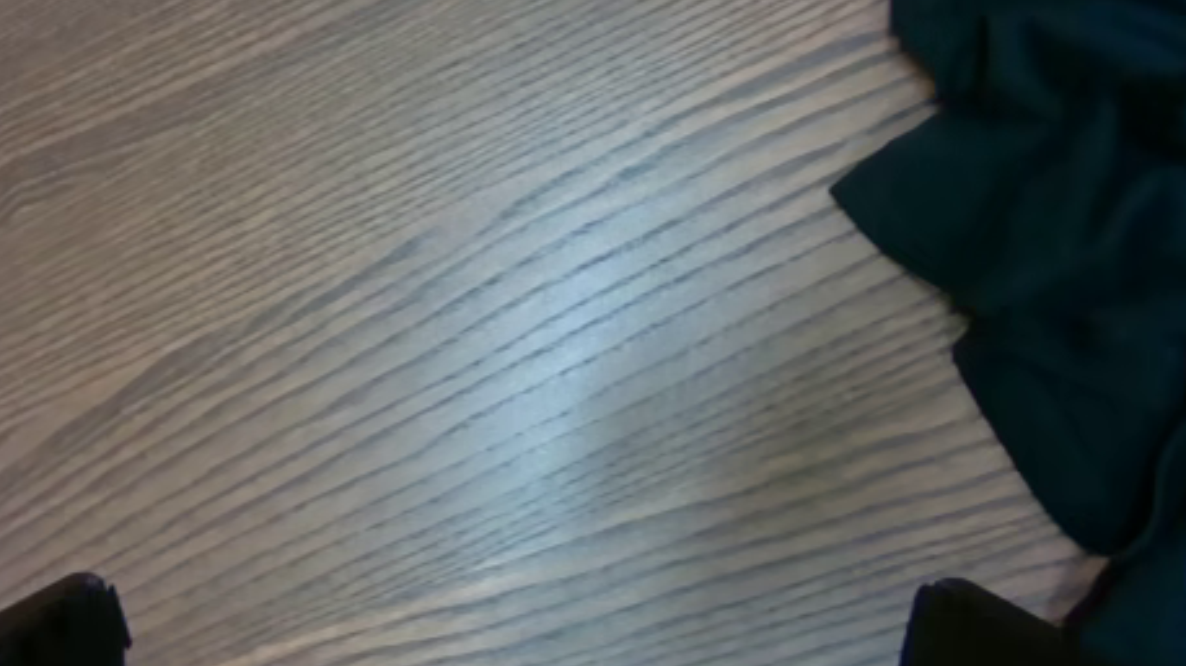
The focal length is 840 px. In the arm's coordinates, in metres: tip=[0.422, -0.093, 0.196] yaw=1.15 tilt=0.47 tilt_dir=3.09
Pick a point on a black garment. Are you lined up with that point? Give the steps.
Black garment: pixel (1109, 198)
Spot straight below the gripper: (620, 415)
Gap right in the image ≈ 0.145 m
Gap up in the image ≈ 0.070 m
Image right, in the arm's axes = (cos(yaw), sin(yaw)) = (cos(1.15), sin(1.15)) = (0.408, 0.913)
Image up, in the arm's axes = (-sin(yaw), cos(yaw)) = (-0.913, 0.408)
Move = gap right × image right + gap up × image up = 0.145 × (0.408, 0.913) + 0.070 × (-0.913, 0.408) = (-0.005, 0.161) m
New position = tip + move = (0.422, -0.093) + (-0.005, 0.161) = (0.417, 0.068) m
Distance to move = √((-0.005)² + 0.161²) = 0.161 m
Lined up (within 0.02 m)? 0.161 ≥ 0.02, so no
